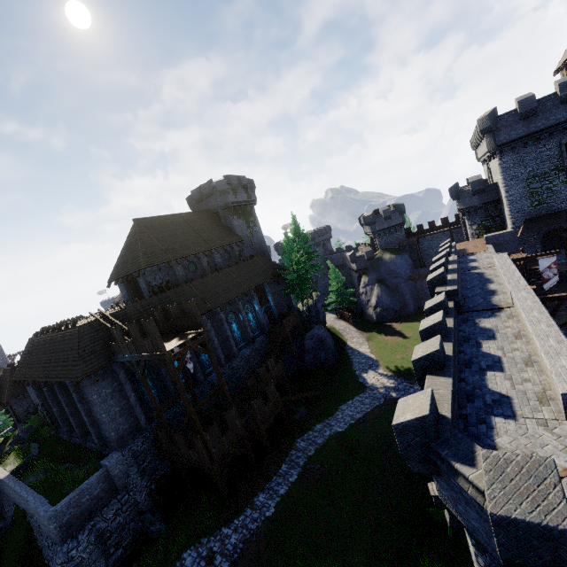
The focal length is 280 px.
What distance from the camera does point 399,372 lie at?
32.0 m

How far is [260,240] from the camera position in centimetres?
4347

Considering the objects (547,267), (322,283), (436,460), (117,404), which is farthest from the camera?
(322,283)

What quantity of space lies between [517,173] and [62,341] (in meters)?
46.2

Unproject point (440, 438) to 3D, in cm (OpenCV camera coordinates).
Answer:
(486, 480, 876)

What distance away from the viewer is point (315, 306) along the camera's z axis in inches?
1673

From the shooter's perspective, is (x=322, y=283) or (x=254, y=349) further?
(x=322, y=283)

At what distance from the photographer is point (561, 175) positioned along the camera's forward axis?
2881cm

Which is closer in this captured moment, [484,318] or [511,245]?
[484,318]

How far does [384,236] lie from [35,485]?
51.8 m

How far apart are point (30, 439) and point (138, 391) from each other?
1908 centimetres

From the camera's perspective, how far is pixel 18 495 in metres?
19.8

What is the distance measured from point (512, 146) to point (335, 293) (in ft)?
98.7

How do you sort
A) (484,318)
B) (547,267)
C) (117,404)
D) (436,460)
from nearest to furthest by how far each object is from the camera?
1. (436,460)
2. (484,318)
3. (117,404)
4. (547,267)

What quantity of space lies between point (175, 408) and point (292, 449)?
1022 centimetres

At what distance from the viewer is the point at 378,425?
24531 mm

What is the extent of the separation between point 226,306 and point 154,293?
7313 mm

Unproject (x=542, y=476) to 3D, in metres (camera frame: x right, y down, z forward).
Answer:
(5.52, 4.11, 6.04)

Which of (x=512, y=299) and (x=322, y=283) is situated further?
(x=322, y=283)

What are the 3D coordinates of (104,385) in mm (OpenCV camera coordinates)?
(-12702, 7281, 20172)

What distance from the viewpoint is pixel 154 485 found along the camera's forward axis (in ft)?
67.1

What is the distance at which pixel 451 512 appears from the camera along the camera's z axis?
941 centimetres

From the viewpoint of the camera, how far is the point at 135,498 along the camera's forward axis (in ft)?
62.5
